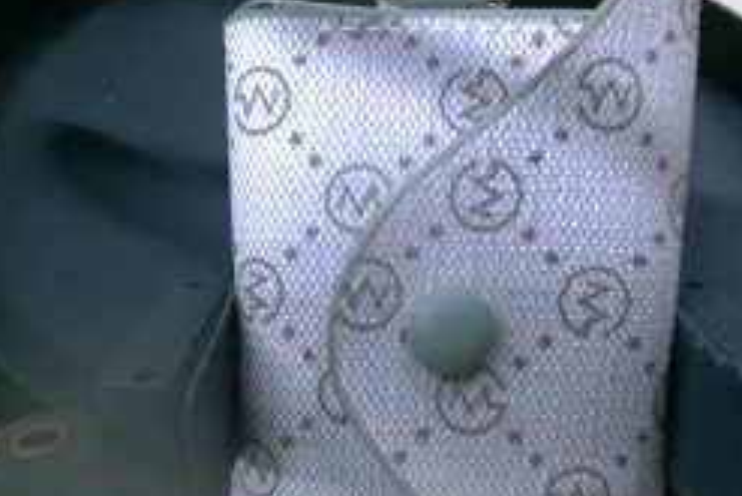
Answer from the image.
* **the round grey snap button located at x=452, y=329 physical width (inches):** 0.4
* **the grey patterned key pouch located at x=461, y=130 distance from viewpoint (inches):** 3.0
